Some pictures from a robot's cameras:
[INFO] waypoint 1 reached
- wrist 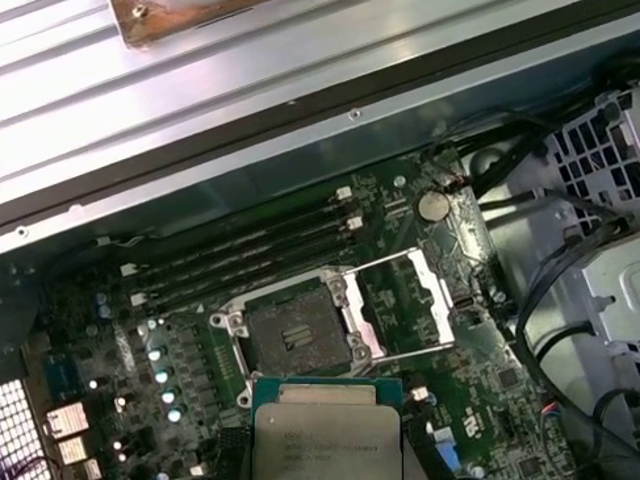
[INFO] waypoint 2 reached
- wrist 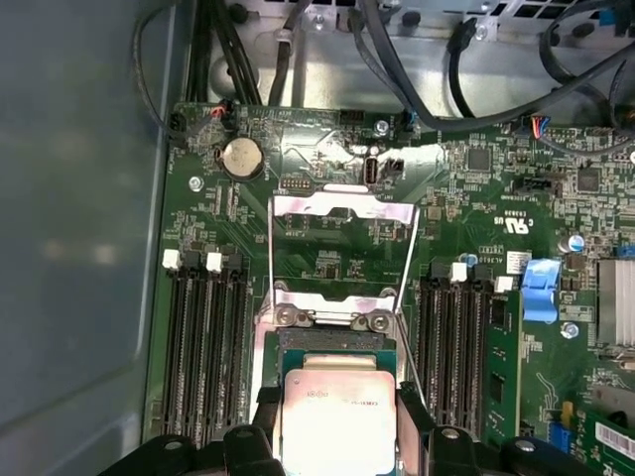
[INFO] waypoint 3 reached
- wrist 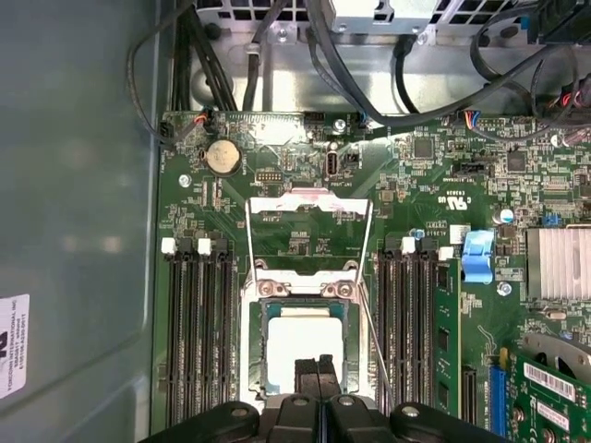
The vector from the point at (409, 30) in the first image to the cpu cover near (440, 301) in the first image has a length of 20 centimetres.
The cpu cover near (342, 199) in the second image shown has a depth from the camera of 16 centimetres.
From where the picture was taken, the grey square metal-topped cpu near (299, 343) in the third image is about 21 centimetres away.
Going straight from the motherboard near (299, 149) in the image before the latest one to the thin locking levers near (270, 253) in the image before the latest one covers 6 centimetres.
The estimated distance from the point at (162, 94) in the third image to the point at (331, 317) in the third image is 17 centimetres.
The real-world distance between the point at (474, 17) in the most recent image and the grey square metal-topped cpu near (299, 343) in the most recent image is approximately 23 centimetres.
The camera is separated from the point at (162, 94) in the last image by 23 centimetres.
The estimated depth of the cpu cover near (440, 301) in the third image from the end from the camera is 30 centimetres.
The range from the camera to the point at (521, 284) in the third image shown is 22 centimetres.
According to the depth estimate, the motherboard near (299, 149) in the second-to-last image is 21 centimetres from the camera.
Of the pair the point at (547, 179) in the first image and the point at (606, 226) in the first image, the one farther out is the point at (547, 179) in the first image.
